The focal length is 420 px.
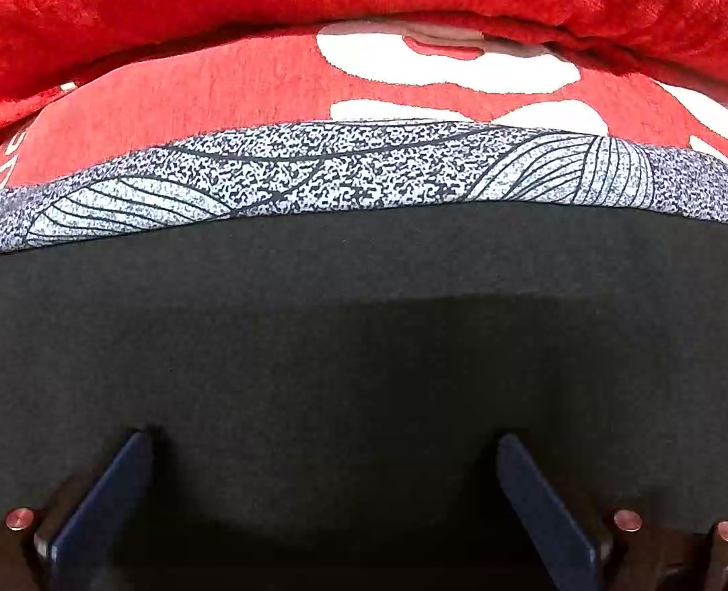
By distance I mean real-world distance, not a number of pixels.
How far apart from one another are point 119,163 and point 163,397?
0.08 metres

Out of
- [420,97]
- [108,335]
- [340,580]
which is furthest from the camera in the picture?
[420,97]

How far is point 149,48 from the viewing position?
0.17 m

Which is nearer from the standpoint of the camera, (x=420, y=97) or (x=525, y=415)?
(x=525, y=415)

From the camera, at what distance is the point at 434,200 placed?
12.4 cm

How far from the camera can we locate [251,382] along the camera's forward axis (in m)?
0.11

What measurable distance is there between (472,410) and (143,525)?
103 mm

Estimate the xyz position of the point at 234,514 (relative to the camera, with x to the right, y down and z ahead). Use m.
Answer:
(-0.035, 0.062, 0.100)

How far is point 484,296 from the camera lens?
11.7 centimetres

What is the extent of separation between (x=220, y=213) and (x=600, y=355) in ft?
0.42

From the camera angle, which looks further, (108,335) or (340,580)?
(108,335)

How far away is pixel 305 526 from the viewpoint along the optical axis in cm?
9.9

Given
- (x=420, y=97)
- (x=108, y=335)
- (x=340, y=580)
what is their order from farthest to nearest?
(x=420, y=97) > (x=108, y=335) > (x=340, y=580)

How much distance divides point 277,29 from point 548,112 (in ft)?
0.44

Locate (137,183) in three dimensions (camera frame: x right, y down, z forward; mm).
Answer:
(-75, -38, 119)

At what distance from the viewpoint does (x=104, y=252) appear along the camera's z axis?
12.0 centimetres

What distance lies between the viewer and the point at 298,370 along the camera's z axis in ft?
0.37

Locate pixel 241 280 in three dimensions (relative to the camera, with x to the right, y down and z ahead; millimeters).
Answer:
(-36, -4, 118)

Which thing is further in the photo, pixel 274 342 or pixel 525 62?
pixel 525 62

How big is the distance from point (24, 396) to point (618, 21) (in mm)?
305

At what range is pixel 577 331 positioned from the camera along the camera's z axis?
11.5cm

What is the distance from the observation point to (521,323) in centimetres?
11.5

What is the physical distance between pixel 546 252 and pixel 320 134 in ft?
0.26
